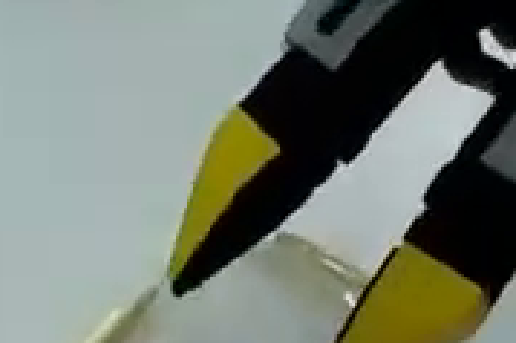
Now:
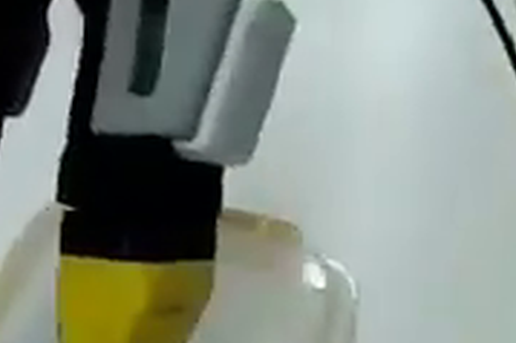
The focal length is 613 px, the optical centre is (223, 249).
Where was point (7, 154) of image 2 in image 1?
[137, 161]
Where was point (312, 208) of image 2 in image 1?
hidden
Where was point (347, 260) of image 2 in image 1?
hidden
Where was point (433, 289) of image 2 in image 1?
out of view
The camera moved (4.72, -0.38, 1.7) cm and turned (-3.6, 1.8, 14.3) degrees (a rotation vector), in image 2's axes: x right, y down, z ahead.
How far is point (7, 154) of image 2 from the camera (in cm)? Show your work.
Same point in image 1: (137, 161)
Lens distortion: too large to triangulate
Estimated depth ≈ 32.6 cm
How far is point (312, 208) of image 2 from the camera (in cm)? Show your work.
Same point in image 1: hidden, so can't triangulate
Estimated depth ≈ 30.0 cm
